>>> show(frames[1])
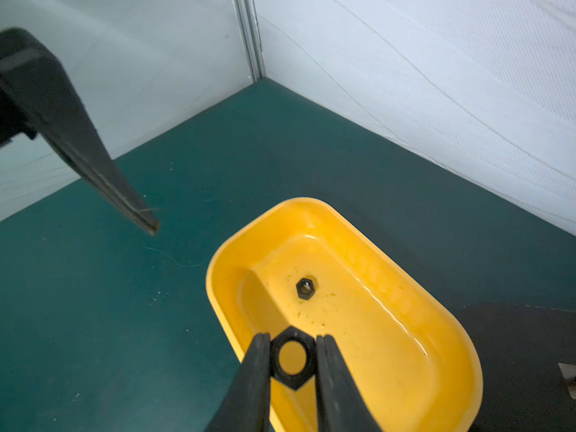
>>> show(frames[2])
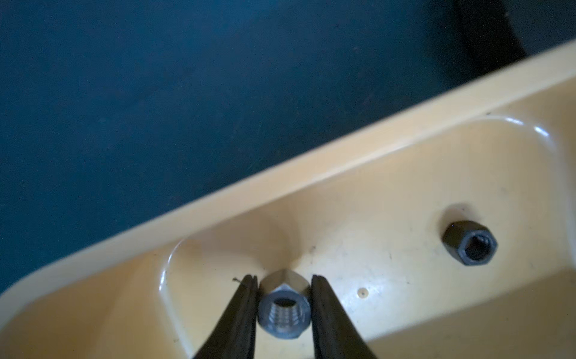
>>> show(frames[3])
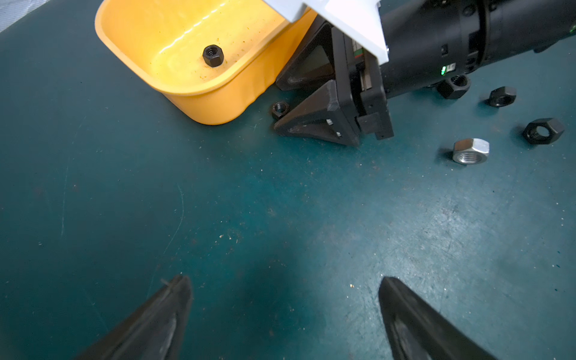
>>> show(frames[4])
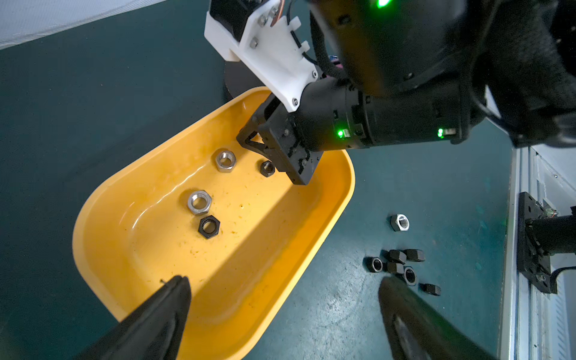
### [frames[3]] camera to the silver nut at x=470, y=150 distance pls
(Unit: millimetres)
174

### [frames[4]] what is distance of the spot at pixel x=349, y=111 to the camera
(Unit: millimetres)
137

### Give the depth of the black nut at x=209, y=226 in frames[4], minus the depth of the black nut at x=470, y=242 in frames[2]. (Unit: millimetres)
124

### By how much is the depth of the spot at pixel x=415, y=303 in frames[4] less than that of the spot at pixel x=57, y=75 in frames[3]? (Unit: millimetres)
173

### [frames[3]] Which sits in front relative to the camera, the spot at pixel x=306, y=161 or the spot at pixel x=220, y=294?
spot at pixel x=220, y=294

